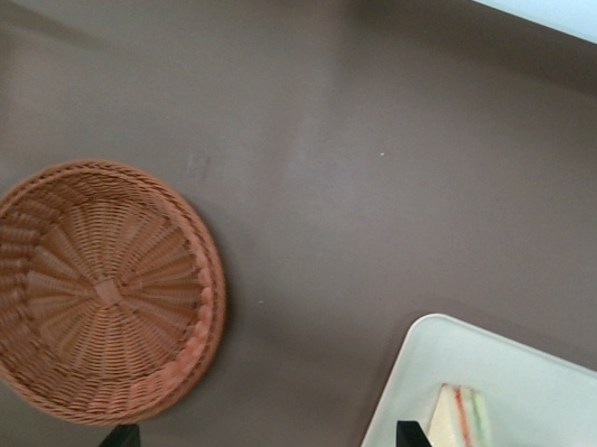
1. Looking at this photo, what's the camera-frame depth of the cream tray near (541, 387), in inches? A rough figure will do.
20 in.
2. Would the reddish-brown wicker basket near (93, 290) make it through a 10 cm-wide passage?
No.
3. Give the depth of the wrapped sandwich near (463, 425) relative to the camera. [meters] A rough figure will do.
0.49 m.
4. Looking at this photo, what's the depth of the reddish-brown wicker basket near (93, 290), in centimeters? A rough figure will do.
52 cm.
